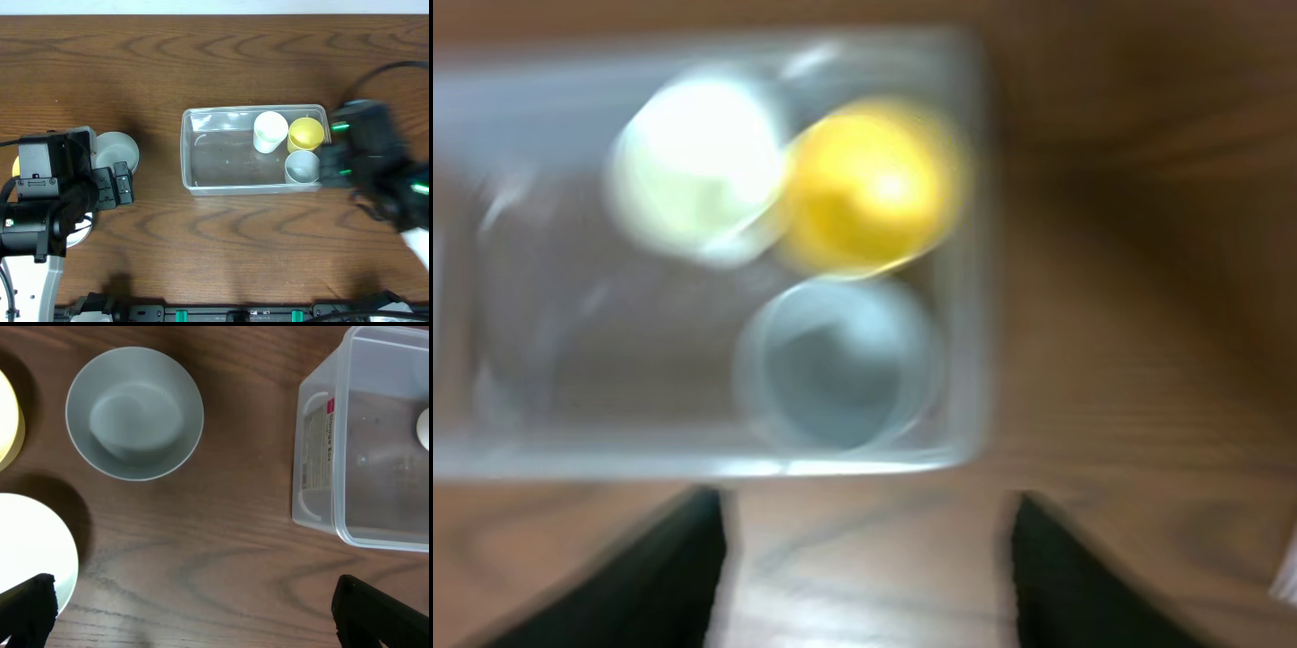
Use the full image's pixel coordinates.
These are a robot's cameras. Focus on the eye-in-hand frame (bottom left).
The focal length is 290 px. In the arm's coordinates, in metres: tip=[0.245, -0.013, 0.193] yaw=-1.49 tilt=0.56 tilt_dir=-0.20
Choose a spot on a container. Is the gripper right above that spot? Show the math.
Container: at (322, 442)
Spot straight below the gripper: (155, 536)
Gap right in the image ≈ 0.138 m
Gap up in the image ≈ 0.086 m
Image right, in the arm's axes = (cos(yaw), sin(yaw)) = (cos(-1.49), sin(-1.49)) = (0.081, -0.997)
Image up, in the arm's axes = (-sin(yaw), cos(yaw)) = (0.997, 0.081)
Move = gap right × image right + gap up × image up = 0.138 × (0.081, -0.997) + 0.086 × (0.997, 0.081) = (0.097, -0.131) m
Target = tip + move = (0.245, -0.013) + (0.097, -0.131) = (0.342, -0.144) m
Length of the move = √(0.097² + (-0.131)²) = 0.163 m
Lined up (within 0.02 m)? 0.163 ≥ 0.02, so no
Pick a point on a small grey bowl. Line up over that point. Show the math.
Small grey bowl: at (134, 413)
Spot straight below the gripper: (155, 536)
Gap right in the image ≈ -0.024 m
Gap up in the image ≈ 0.125 m
Image right, in the arm's axes = (cos(yaw), sin(yaw)) = (cos(-1.49), sin(-1.49)) = (0.081, -0.997)
Image up, in the arm's axes = (-sin(yaw), cos(yaw)) = (0.997, 0.081)
Move = gap right × image right + gap up × image up = -0.024 × (0.081, -0.997) + 0.125 × (0.997, 0.081) = (0.123, 0.034) m
Target = tip + move = (0.245, -0.013) + (0.123, 0.034) = (0.368, 0.021) m
Length of the move = √(0.123² + 0.034²) = 0.128 m
Lined up already (within 0.02 m)? 0.128 ≥ 0.02, so no
